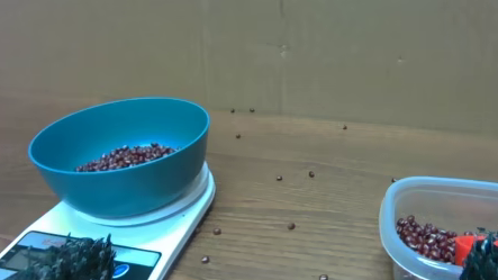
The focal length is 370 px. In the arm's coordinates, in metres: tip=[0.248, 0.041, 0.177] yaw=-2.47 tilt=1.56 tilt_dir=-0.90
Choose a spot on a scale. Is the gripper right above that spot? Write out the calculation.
Scale: pixel (152, 234)
Spot straight below the gripper: below the image
Error right in the image ≈ -0.129 m
Error up in the image ≈ 0.193 m
Image right, in the arm's axes = (cos(yaw), sin(yaw)) = (cos(-2.47), sin(-2.47)) = (-0.783, -0.622)
Image up, in the arm's axes = (-sin(yaw), cos(yaw)) = (0.622, -0.783)
Move = error right · image right + error up · image up = -0.129 · (-0.783, -0.622) + 0.193 · (0.622, -0.783) = (0.221, -0.071) m
New position = tip + move = (0.248, 0.041) + (0.221, -0.071) = (0.469, -0.030) m
Length of the move = √(0.221² + (-0.071)²) = 0.232 m
Lined up (within 0.02 m)? 0.232 ≥ 0.02, so no
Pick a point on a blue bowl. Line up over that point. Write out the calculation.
Blue bowl: pixel (121, 192)
Spot straight below the gripper: below the image
Error right in the image ≈ -0.143 m
Error up in the image ≈ 0.182 m
Image right, in the arm's axes = (cos(yaw), sin(yaw)) = (cos(-2.47), sin(-2.47)) = (-0.783, -0.622)
Image up, in the arm's axes = (-sin(yaw), cos(yaw)) = (0.622, -0.783)
Move = error right · image right + error up · image up = -0.143 · (-0.783, -0.622) + 0.182 · (0.622, -0.783) = (0.225, -0.054) m
New position = tip + move = (0.248, 0.041) + (0.225, -0.054) = (0.473, -0.013) m
Length of the move = √(0.225² + (-0.054)²) = 0.231 m
Already lined up (within 0.02 m)? 0.231 ≥ 0.02, so no
